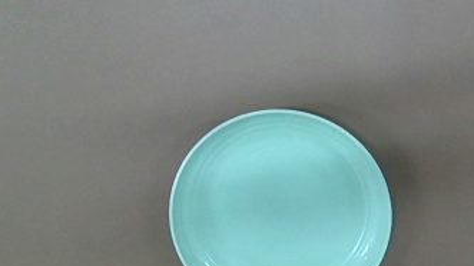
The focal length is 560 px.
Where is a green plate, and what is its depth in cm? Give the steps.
Location: (282, 206)
Edges: (169, 215), (391, 215)
Apparent span = 391 - 169 = 222 px
Physical span ≈ 19.7 cm
Depth = focal length × physical span / apparent span = 560 × 19.7 / 222 = 49.7 cm
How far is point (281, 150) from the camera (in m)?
0.504
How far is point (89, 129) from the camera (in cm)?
51.1
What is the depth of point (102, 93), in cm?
50.6
